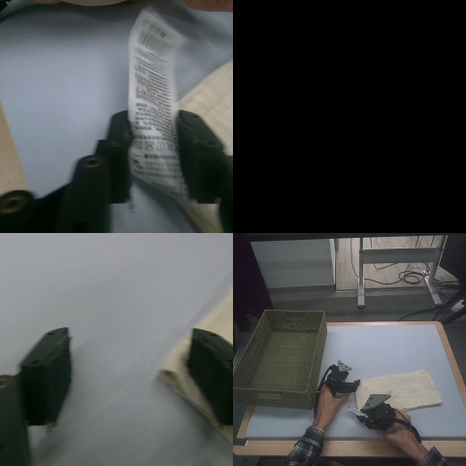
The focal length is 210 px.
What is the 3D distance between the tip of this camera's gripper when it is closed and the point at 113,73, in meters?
0.06

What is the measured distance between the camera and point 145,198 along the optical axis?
0.306 feet

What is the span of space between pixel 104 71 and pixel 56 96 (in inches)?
1.46

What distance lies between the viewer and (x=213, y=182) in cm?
7.2

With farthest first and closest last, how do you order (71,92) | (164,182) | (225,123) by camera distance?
(71,92) → (225,123) → (164,182)

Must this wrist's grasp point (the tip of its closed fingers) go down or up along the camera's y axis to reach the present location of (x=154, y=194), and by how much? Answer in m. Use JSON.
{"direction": "down", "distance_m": 0.029}

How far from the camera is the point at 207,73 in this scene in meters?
0.15

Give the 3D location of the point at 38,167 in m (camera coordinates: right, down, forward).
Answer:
(-0.045, 0.030, 0.127)

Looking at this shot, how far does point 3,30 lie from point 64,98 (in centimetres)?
8.1

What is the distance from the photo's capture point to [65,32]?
16.8cm

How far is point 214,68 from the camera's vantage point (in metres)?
0.15

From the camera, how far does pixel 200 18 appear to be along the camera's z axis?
0.558ft

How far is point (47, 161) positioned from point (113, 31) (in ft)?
0.35

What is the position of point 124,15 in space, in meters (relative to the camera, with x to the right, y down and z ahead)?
(0.007, -0.083, 0.173)

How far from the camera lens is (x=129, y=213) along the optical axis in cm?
9.6

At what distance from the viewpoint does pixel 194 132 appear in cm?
7.9

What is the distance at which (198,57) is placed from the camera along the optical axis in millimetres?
156

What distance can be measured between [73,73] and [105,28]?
47 millimetres

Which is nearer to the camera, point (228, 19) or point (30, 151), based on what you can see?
point (30, 151)

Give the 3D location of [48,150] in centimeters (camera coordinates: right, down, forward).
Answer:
(-4.0, 2.0, 13.0)

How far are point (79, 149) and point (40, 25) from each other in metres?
0.11

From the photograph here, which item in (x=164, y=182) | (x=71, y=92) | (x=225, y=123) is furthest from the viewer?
(x=71, y=92)

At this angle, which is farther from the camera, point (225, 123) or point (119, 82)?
point (119, 82)

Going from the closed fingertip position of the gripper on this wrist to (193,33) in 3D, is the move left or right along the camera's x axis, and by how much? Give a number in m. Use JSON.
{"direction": "right", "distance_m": 0.043}

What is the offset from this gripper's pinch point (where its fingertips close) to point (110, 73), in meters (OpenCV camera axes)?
(-0.023, -0.037, 0.040)

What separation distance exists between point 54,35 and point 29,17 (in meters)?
0.03

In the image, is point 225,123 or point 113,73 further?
point 113,73
